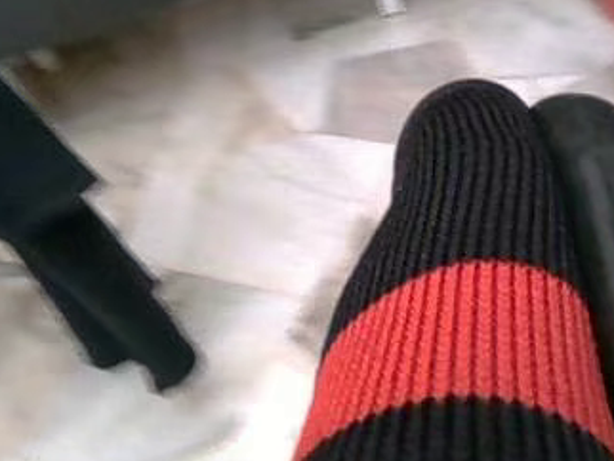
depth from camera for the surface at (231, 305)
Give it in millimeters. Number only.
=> 1102
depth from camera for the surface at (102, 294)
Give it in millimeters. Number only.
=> 794
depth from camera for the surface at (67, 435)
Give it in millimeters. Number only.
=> 1055
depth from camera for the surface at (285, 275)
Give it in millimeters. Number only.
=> 1107
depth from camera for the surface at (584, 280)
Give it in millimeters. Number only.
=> 70
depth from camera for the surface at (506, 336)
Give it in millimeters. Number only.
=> 78
